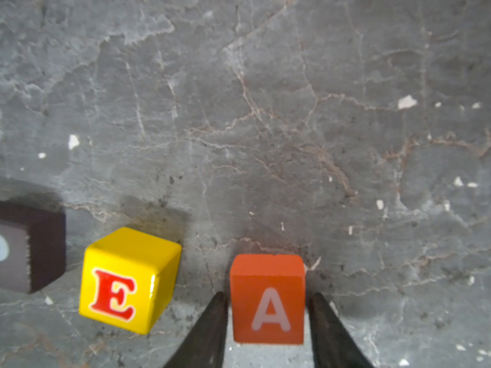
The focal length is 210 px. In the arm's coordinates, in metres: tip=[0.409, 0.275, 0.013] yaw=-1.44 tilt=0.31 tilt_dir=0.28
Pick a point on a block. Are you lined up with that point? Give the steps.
Block: at (268, 322)
Where the gripper would land: (272, 301)
Gap right in the picture ≈ -0.002 m
Gap up in the picture ≈ 0.001 m
Picture right, in the arm's axes = (cos(yaw), sin(yaw)) = (cos(-1.44), sin(-1.44)) = (0.130, -0.991)
Picture up, in the arm's axes = (-sin(yaw), cos(yaw)) = (0.991, 0.130)
Move = gap right × picture right + gap up × picture up = -0.002 × (0.130, -0.991) + 0.001 × (0.991, 0.130) = (0.001, 0.002) m
Target = tip + move = (0.409, 0.275) + (0.001, 0.002) = (0.410, 0.277) m
Length of the move = √(0.001² + 0.002²) = 0.002 m
Lined up (within 0.02 m)? 0.002 < 0.02, so yes
